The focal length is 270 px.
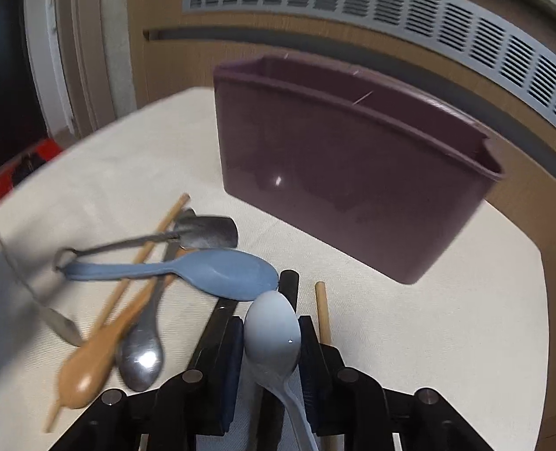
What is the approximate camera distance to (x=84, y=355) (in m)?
0.109

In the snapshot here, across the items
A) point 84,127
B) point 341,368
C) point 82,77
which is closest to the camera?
point 341,368

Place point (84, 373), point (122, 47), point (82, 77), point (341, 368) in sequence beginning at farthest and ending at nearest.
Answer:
1. point (122, 47)
2. point (82, 77)
3. point (84, 373)
4. point (341, 368)

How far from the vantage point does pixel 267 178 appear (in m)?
0.188

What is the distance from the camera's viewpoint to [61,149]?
1.218m

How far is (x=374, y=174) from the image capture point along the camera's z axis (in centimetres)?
13.9

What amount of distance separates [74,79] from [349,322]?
2.298 feet

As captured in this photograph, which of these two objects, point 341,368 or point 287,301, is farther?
point 287,301

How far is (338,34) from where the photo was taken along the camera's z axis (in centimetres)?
26.3

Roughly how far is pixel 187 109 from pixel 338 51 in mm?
219

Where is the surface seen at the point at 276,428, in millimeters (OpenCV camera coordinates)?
(0, 98, 105)

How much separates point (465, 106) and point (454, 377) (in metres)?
0.276

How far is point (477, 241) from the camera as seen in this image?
0.710 ft

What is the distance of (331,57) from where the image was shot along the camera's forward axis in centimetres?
29.7

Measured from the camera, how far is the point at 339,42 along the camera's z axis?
274 millimetres

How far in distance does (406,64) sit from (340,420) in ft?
1.087

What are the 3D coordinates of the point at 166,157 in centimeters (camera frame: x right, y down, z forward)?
(-11.4, -7.3, 26.0)

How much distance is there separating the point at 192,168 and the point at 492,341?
30.3cm

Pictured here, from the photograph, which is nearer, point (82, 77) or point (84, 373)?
point (84, 373)

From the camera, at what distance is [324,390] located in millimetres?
70

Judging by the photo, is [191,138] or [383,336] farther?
[191,138]

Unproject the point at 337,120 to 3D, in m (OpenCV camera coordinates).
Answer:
(0.031, -0.055, 0.131)

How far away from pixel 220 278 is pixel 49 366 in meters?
0.131
